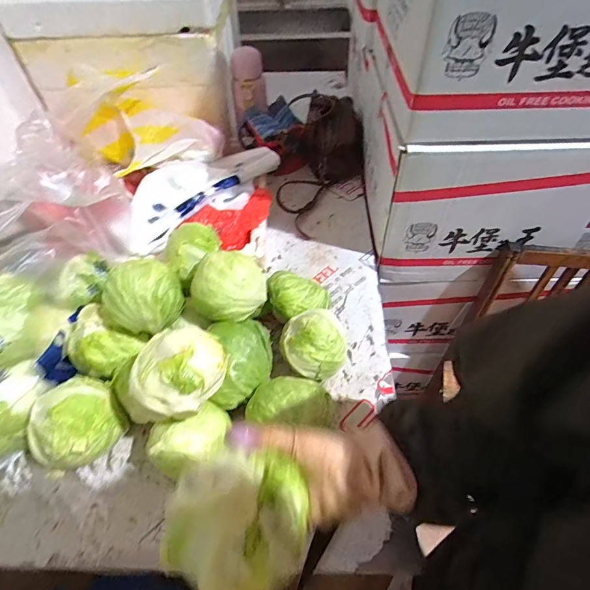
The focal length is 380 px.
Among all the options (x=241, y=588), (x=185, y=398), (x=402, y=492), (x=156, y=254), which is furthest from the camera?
(x=156, y=254)

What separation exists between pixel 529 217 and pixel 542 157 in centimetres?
12.0

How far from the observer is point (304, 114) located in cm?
109.5

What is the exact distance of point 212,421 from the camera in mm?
510

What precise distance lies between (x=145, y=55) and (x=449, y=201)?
0.679 m

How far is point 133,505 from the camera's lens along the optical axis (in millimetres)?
511

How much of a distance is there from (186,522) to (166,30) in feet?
2.838

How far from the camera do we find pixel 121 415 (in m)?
0.530

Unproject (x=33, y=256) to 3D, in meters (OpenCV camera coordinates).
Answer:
(-0.386, -0.057, 0.567)

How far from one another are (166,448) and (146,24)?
0.777m

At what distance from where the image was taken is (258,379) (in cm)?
55.9

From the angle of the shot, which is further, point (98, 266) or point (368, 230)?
point (368, 230)

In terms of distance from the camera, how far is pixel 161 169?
0.800 metres

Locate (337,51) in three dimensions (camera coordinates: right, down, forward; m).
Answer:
(0.129, -0.746, 1.179)

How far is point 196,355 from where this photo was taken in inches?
17.87

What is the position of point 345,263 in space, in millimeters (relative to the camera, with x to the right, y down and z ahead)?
(103, -64, 785)

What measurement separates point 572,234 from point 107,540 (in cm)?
91.0

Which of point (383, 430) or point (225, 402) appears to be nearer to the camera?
point (383, 430)

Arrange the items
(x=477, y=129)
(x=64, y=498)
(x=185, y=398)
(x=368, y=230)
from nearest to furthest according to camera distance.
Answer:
(x=185, y=398) < (x=64, y=498) < (x=477, y=129) < (x=368, y=230)

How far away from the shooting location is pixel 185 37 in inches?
30.71

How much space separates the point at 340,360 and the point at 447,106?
0.417 meters

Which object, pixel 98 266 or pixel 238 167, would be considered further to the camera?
pixel 238 167

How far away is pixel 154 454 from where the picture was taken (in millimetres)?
471
